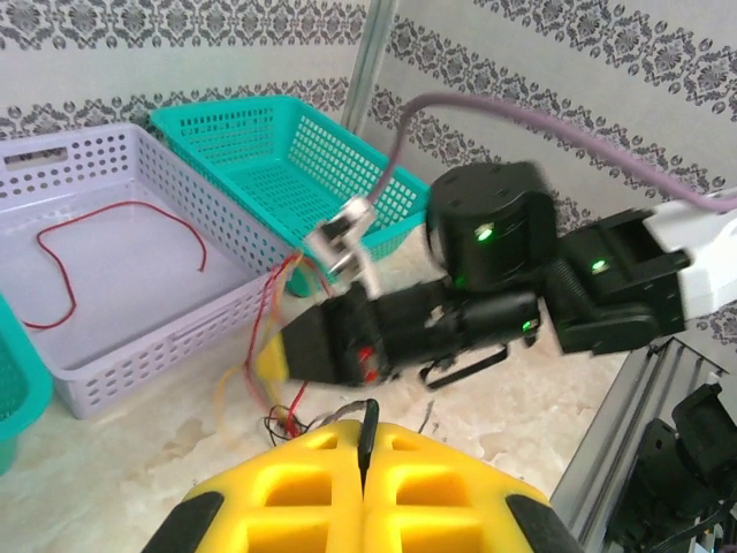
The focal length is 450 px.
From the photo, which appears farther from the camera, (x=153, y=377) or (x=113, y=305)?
(x=113, y=305)

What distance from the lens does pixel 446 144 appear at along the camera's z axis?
2.848 ft

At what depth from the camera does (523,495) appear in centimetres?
6.4

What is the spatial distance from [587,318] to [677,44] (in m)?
0.548

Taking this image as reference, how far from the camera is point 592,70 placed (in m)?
0.666

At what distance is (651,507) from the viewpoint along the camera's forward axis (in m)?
0.464

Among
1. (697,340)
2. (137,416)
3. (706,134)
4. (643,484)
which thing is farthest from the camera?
(697,340)

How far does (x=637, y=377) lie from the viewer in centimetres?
63.0

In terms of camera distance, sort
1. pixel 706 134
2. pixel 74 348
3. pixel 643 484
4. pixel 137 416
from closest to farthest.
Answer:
pixel 137 416 < pixel 74 348 < pixel 643 484 < pixel 706 134

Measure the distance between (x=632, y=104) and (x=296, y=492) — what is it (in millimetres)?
759

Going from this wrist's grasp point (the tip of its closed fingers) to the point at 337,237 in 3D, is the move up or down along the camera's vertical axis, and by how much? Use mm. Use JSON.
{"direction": "up", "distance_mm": 65}

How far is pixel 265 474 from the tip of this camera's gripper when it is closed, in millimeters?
28

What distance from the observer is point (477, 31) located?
0.754 m

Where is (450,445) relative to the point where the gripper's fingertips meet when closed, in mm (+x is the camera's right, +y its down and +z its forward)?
(93, 137, 376)

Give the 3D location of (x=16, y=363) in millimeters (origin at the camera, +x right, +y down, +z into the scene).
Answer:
(-235, 57, 306)

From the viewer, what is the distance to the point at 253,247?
21.01 inches

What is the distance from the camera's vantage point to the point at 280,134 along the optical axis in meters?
0.771

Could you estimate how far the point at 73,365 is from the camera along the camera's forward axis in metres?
0.421

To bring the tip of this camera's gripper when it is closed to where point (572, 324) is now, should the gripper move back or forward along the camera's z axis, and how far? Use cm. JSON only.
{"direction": "forward", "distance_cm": 17.6}

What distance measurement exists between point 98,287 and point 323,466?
0.507 metres

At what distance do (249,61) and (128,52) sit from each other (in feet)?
0.639

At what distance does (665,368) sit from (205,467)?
25.38 inches

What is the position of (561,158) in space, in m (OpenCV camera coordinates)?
(0.330, -0.200, 0.741)

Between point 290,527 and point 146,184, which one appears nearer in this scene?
point 290,527

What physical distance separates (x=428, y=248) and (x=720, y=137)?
22.22 inches

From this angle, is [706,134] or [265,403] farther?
[706,134]

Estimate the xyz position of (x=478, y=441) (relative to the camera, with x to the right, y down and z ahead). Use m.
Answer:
(0.126, 0.172, 0.482)
